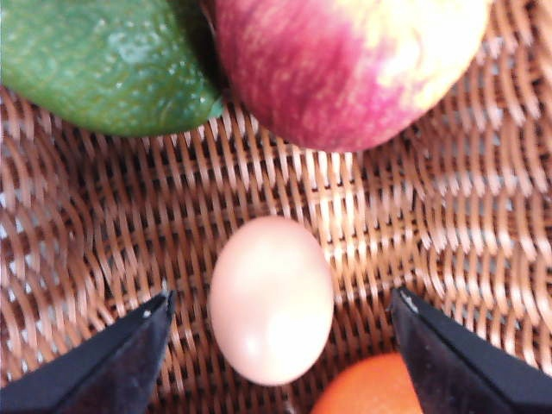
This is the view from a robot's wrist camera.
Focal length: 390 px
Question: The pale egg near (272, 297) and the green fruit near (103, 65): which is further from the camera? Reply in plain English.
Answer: Of the pale egg near (272, 297) and the green fruit near (103, 65), the more remote from the camera is the pale egg.

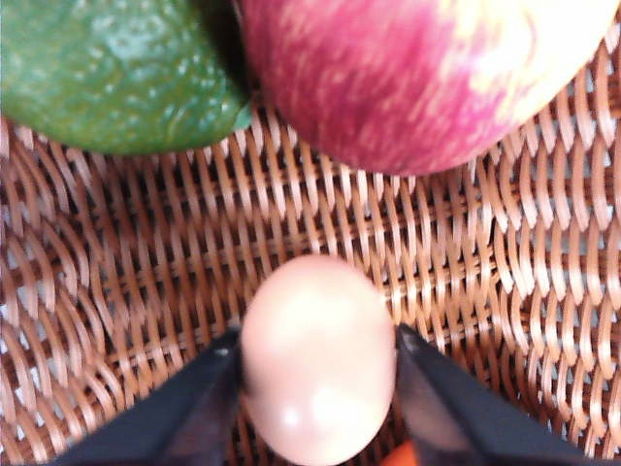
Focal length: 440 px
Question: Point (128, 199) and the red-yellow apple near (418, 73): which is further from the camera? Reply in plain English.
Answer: Of point (128, 199) and the red-yellow apple near (418, 73), the more remote from the camera is point (128, 199).

